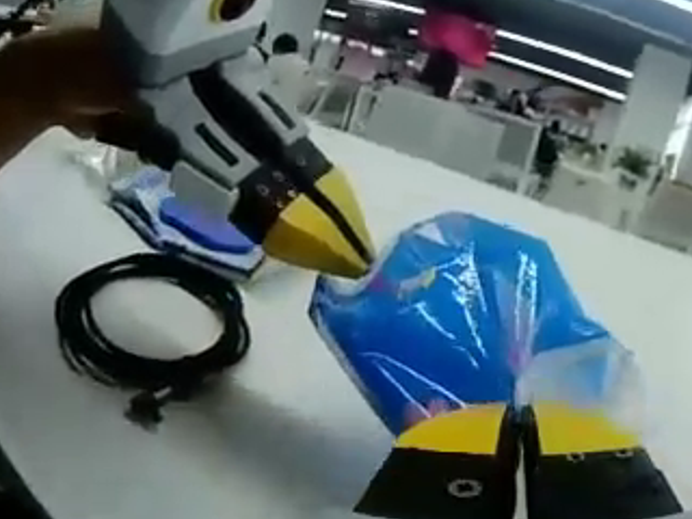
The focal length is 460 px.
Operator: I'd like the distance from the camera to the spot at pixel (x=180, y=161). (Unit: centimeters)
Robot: ~18 cm
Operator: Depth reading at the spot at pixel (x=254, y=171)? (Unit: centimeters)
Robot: ~20 cm
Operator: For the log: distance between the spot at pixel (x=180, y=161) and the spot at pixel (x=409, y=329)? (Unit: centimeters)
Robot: ~11 cm
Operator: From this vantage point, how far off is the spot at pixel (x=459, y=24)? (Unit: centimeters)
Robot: ~318 cm
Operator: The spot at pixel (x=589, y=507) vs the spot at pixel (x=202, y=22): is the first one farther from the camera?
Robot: no
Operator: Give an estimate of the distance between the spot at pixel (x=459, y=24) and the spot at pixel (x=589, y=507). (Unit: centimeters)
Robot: ~371 cm
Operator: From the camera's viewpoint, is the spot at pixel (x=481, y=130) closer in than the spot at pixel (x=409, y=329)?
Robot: no
